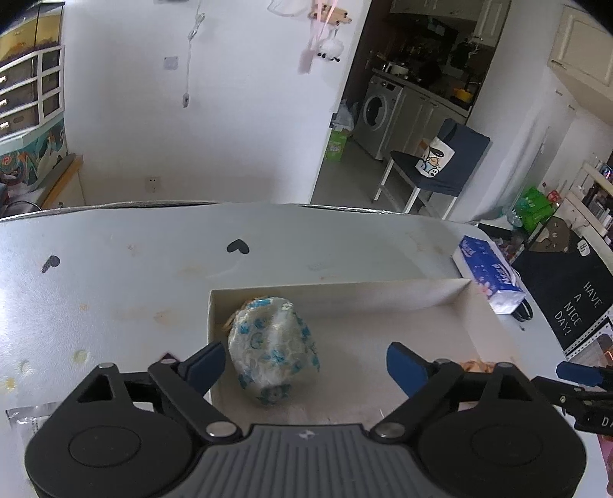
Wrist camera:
Pixel [469, 378] is it farther from camera than pixel [238, 303]? Answer: No.
Distance of pixel [177, 156] from the lens (centimetres)? Answer: 104.7
Say how much deeper pixel [411, 49] sits than pixel [193, 332]. Give it in centimetres. Answer: 206.0
Say the depth of pixel [435, 59]. Give it in centimetres. Answer: 207.4
What's the z-distance of pixel [131, 250] from the camera (centimetres)? Answer: 30.9
